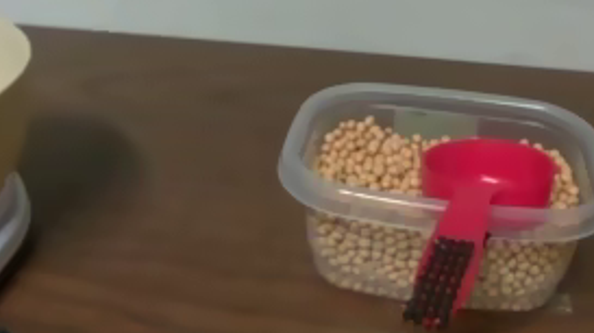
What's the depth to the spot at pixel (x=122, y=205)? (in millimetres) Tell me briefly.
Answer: Approximately 425 mm.
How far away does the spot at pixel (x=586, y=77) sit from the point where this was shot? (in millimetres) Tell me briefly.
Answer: I'd say 579 mm.
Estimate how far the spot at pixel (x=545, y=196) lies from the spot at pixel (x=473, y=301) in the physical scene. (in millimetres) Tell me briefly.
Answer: Looks like 61 mm.
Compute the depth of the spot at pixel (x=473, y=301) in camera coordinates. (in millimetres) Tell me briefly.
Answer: I'd estimate 338 mm.
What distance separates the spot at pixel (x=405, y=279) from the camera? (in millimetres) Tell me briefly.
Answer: The spot at pixel (x=405, y=279) sits about 337 mm away.
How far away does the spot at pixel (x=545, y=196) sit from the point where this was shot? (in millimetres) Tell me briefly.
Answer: I'd say 325 mm.
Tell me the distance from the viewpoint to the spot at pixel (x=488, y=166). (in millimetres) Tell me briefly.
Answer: 351 mm, roughly.
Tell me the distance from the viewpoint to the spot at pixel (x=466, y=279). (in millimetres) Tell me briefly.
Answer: Approximately 254 mm.
